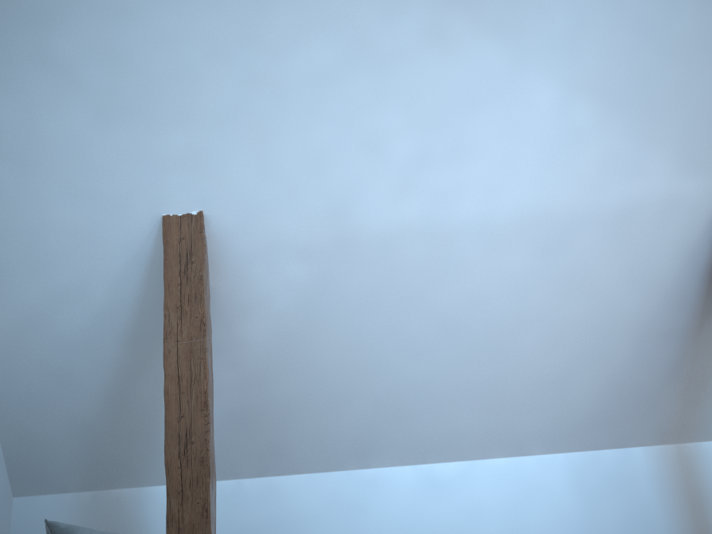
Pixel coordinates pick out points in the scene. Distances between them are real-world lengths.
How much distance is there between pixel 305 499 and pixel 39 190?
166 centimetres

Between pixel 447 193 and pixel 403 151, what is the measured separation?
0.24 m

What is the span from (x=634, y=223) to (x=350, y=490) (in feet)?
5.39

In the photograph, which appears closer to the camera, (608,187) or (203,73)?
(203,73)

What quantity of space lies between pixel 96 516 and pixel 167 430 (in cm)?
82

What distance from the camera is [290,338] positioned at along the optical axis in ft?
9.40

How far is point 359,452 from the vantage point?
310 centimetres

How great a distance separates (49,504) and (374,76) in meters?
2.22

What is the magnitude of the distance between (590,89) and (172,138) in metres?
1.54

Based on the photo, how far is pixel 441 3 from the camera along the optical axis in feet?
8.05

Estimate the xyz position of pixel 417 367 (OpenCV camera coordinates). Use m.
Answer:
(0.26, 0.42, 2.97)

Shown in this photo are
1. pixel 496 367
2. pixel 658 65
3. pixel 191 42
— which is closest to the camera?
pixel 191 42

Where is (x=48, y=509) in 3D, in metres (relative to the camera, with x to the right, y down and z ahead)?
(-1.29, 1.02, 3.01)

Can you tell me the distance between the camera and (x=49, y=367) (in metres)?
2.81

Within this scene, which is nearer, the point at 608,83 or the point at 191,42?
the point at 191,42

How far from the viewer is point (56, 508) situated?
3.01m

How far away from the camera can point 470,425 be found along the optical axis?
310cm

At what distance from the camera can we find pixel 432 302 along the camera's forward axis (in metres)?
2.87

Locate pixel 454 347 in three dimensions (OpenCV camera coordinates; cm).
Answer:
(41, 34, 295)

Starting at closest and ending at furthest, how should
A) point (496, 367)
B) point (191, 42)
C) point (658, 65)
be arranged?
point (191, 42), point (658, 65), point (496, 367)

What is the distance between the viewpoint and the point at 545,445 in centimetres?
318

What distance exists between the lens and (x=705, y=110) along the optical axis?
8.80 feet
